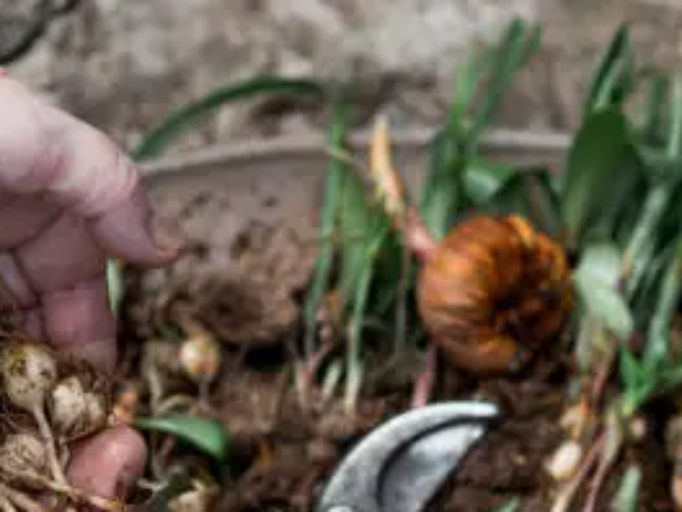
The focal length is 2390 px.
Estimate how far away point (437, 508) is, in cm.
77.4
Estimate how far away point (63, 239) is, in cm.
72.4
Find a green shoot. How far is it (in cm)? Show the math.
Position in the image: (471, 125)
Opposite edges: (432, 236), (517, 19)
Size in pixels = √((517 − 432)² + (236 − 19)²) = 233 px
Real size ≈ 7.9 cm
Depth = focal length × real size / size in pixels = 2390 × 7.9 / 233 = 81.0 cm
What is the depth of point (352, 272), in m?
0.794
